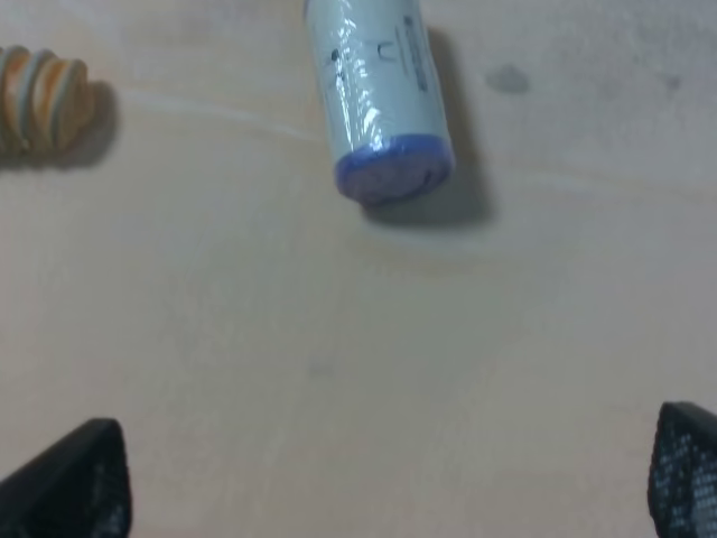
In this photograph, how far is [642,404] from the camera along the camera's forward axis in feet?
1.154

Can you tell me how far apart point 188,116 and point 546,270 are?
0.230m

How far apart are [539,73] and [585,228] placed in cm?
10.1

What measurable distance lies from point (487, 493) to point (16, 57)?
345 millimetres

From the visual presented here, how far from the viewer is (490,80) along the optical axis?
413 millimetres

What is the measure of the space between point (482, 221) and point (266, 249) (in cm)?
12.4

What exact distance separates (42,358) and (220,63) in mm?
202

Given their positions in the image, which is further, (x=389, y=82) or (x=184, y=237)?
(x=184, y=237)

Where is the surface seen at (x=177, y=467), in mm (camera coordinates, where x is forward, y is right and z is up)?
(351, -94, -101)

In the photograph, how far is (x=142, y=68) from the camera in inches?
16.77

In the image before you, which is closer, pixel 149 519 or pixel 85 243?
pixel 149 519

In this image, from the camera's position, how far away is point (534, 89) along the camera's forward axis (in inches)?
16.13

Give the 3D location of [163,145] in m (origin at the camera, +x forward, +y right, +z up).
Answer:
(0.410, -0.118, 0.074)

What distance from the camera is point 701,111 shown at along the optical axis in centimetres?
40.0

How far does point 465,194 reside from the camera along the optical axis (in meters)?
0.391

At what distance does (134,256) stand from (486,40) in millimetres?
246

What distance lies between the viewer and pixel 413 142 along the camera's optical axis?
1.084 ft

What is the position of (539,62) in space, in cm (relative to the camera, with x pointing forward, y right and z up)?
(41.5, 10.8, 12.5)

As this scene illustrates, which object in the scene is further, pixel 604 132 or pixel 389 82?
pixel 604 132

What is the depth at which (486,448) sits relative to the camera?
0.349 m

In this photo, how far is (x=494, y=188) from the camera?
0.392 m
